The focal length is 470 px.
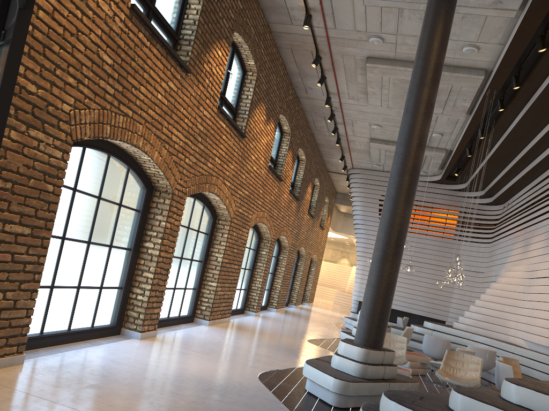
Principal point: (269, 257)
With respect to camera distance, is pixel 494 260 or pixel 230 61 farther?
pixel 494 260

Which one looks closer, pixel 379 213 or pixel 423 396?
pixel 423 396

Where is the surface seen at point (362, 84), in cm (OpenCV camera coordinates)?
(221, -407, 1120)

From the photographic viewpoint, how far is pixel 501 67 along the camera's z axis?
8.69 meters

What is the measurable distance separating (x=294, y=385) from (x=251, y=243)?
7018 millimetres

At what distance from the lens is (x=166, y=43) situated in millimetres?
5798

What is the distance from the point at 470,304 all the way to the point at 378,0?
12.2 m

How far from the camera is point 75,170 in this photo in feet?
17.5

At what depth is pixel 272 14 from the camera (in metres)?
8.95

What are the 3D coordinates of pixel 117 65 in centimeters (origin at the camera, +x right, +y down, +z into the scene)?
(-162, -204, 505)

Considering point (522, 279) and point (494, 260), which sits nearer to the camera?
point (522, 279)

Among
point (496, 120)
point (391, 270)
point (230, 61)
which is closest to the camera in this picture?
point (391, 270)

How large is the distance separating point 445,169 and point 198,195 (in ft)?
34.2

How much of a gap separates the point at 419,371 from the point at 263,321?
14.9ft

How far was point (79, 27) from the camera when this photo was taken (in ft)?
14.4

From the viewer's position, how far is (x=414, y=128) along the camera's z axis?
605 cm

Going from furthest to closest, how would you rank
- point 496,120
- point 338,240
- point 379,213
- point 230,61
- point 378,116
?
point 338,240
point 379,213
point 378,116
point 496,120
point 230,61

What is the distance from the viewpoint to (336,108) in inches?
514

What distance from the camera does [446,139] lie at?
13642mm

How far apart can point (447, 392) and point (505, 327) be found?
4.46 metres

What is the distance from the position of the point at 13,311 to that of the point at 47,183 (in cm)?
123

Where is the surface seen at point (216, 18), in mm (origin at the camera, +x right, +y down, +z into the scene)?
(-786, -3594, 7122)

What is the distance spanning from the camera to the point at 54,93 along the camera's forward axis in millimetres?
4266
